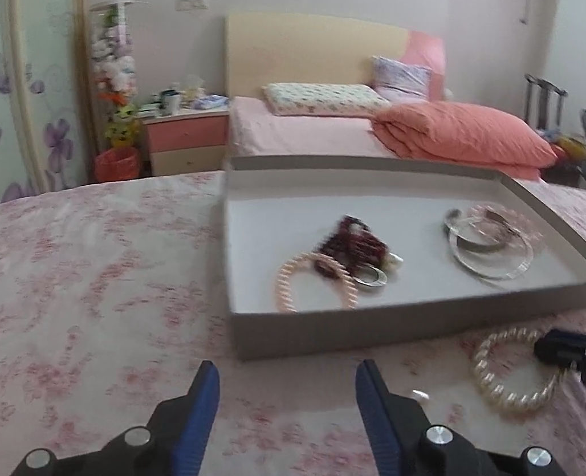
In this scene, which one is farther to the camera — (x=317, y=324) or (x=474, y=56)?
(x=474, y=56)

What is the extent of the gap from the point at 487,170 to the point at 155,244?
369 mm

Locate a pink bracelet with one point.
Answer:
(285, 275)

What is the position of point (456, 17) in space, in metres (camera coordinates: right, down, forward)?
(1.187, -1.672, 2.011)

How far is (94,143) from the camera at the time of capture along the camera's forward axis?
1.915m

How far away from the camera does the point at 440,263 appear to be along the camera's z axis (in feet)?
0.837

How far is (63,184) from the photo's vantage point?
1477mm

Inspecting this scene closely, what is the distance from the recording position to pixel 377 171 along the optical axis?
0.352 meters

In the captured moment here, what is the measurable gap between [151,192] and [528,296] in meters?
0.339

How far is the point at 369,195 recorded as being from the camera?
337mm

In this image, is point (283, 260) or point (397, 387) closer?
point (397, 387)

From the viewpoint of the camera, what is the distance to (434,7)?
1951mm

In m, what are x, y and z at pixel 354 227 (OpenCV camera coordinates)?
(0.047, -0.008, 0.262)

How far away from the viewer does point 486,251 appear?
0.860 ft

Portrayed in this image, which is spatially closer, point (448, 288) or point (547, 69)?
point (448, 288)

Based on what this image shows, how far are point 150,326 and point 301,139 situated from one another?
1.324m

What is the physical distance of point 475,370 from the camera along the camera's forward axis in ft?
0.559

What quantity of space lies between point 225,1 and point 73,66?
94.6cm
